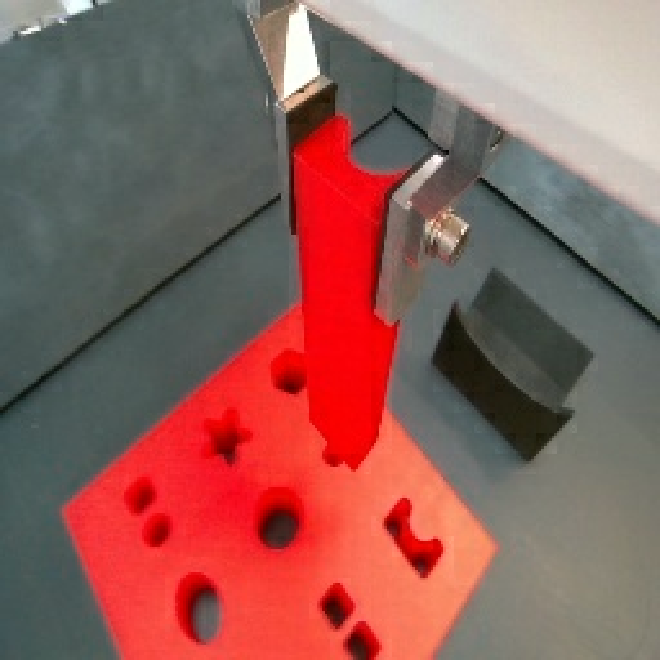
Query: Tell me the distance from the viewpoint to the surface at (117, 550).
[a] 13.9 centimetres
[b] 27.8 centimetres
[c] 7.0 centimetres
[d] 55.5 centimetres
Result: [b] 27.8 centimetres
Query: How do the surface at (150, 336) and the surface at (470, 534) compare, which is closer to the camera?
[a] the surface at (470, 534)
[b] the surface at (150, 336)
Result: [a] the surface at (470, 534)
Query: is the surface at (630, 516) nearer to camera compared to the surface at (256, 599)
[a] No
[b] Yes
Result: [a] No
